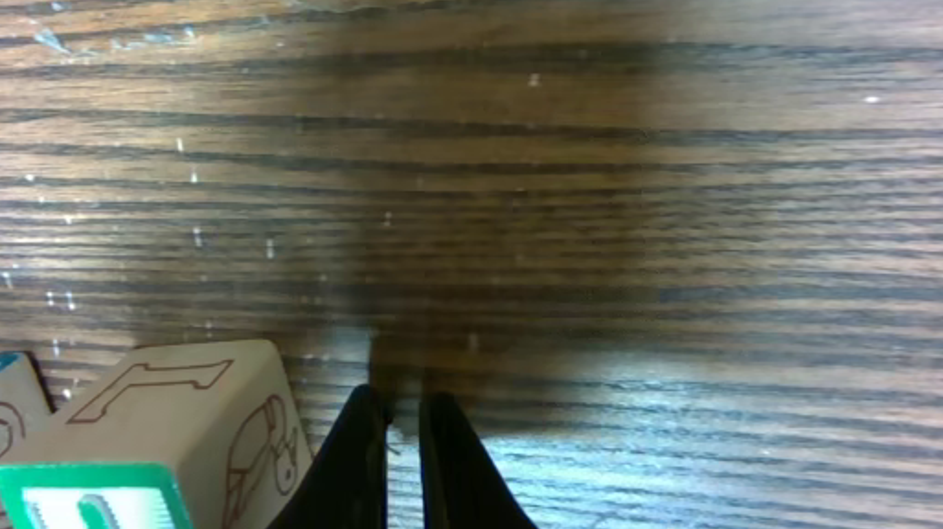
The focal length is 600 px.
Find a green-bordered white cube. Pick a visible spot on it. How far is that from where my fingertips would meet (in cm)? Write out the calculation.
Where the fingertips would meet: pixel (418, 420), depth ≈ 9.5 cm
Green-bordered white cube: pixel (170, 454), depth ≈ 7.5 cm
Ahead = object depth - fingertip depth = 7.5 - 9.5 = -2.0 cm
Right of the fingertips ≈ -3.1 cm
Down from the fingertips ≈ -0.3 cm
Total distance = sqrt(ahead^2 + right^2 + down^2) = sqrt((-2.0)^2 + (-3.1)^2 + (-0.3)^2) = 3.7 cm
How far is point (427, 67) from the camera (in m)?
0.08
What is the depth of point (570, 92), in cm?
8.0
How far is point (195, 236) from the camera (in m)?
0.10
